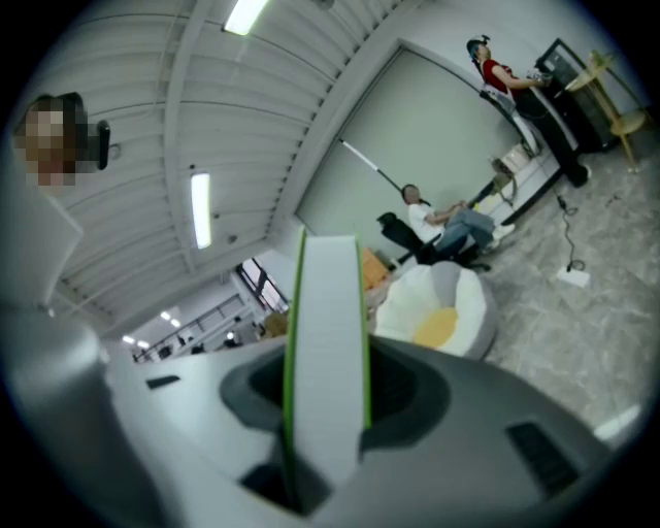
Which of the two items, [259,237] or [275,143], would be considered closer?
[275,143]

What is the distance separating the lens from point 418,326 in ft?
3.359

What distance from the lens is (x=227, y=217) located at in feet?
7.011

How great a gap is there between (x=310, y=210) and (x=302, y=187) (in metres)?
0.466

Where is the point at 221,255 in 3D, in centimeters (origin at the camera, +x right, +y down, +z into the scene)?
(-227.9, -8.8, 270.0)

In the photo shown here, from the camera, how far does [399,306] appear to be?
44.80 inches

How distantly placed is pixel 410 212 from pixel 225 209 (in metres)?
2.513

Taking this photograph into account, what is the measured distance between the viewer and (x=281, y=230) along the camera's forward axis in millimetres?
3241

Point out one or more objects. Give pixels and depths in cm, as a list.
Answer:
- seat (438, 304): 99.0 cm

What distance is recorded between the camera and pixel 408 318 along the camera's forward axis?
1.078 metres

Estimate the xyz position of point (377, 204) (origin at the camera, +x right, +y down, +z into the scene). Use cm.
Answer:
(62.4, -79.7, 212.9)

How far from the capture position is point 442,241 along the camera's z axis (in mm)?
1271

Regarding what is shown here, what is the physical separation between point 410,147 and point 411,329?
6.628 ft

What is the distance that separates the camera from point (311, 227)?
297.5 cm

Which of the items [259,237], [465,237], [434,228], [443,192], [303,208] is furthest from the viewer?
[259,237]

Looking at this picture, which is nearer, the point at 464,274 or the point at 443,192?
the point at 464,274

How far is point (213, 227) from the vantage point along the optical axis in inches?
80.89

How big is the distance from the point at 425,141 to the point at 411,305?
73.92 inches
